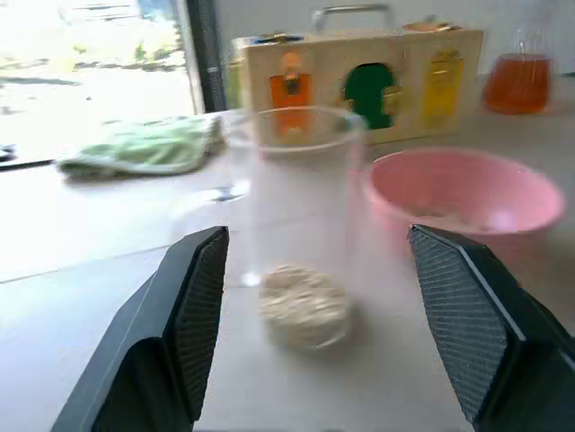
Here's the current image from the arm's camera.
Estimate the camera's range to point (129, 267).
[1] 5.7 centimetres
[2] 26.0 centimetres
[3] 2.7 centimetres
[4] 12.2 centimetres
2
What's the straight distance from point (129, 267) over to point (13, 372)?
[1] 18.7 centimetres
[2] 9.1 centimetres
2
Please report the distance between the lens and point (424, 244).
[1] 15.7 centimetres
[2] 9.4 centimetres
2
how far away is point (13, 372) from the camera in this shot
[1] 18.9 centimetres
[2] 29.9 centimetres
1
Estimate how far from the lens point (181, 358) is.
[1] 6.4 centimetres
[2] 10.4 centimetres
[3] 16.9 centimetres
1
